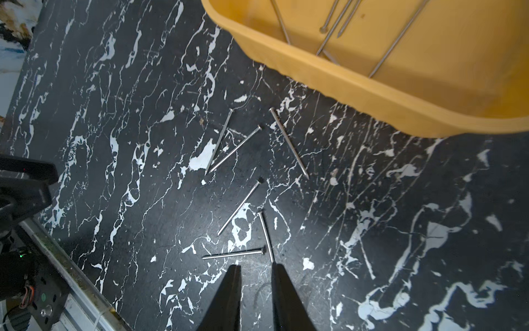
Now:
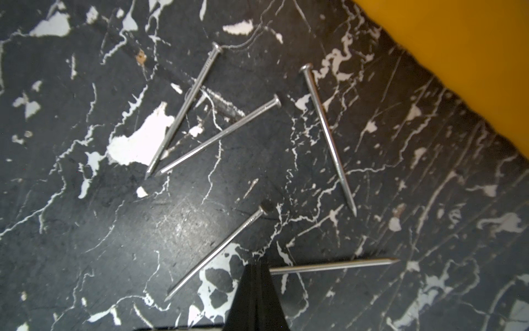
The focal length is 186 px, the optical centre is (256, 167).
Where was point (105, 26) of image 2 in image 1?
[187, 111]
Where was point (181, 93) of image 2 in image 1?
[218, 132]
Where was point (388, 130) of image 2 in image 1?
[319, 130]
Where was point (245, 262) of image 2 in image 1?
[254, 213]
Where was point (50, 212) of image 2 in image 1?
[166, 197]
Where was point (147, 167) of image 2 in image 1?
[205, 169]
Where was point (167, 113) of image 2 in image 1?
[213, 143]
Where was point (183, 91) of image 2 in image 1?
[219, 132]
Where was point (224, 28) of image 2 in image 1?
[234, 100]
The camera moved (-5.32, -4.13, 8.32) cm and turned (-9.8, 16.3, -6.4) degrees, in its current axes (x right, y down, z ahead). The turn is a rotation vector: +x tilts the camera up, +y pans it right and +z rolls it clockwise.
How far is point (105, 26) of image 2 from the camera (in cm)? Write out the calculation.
In image 1: (187, 111)
Lens distortion: small, but non-square pixels can throw off triangulation
Estimated depth ~ 9.9 cm
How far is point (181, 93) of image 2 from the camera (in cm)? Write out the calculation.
In image 1: (218, 132)
Lens distortion: small
Corrected for the turn = (218, 132) rotated by (9.8, -16.3, 6.4) degrees = (161, 84)
Parallax in x = 161 - 181 = -20 px
Pixels from centre = 161 - 256 = -95 px
Depth = (focal length * move right - pixels from centre * move ahead) / parallax = (186 * (-5.32) - (-95) * 8.32) / (-20) = (-989.52 - (-790.4)) / (-20) = -199.12 / (-20) = 10.0 cm
